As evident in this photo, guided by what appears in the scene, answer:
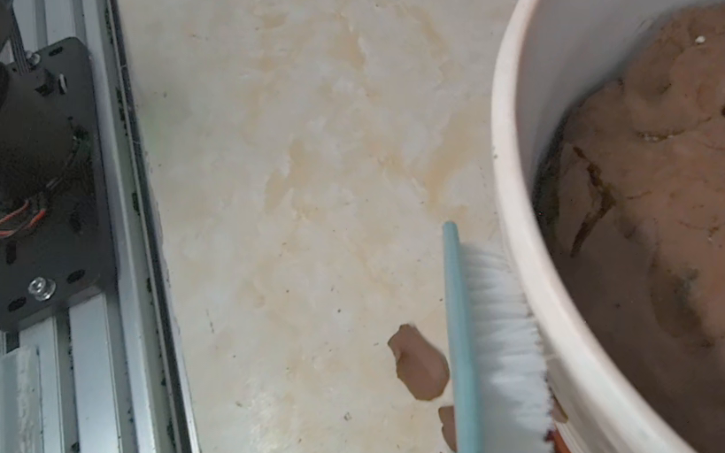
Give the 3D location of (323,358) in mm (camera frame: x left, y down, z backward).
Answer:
(16, 62, -316)

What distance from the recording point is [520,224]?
4.84 inches

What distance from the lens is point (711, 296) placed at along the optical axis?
151 mm

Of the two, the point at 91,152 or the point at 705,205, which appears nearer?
the point at 705,205

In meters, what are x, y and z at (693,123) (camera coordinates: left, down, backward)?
(-0.107, -0.031, -0.175)

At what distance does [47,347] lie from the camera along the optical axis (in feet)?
1.225

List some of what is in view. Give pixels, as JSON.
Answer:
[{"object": "teal brush", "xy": [498, 364]}]

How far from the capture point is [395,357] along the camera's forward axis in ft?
0.989

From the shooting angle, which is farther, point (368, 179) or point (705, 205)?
point (368, 179)

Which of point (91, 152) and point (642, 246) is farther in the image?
point (91, 152)

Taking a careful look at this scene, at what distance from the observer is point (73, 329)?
37.3cm

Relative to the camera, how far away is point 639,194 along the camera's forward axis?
17.1 cm

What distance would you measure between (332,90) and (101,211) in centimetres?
15.3

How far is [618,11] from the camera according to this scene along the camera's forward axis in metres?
0.187

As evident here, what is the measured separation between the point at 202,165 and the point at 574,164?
0.873ft

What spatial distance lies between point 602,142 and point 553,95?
0.022 meters

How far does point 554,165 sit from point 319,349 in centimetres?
17.3

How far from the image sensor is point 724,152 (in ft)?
0.542
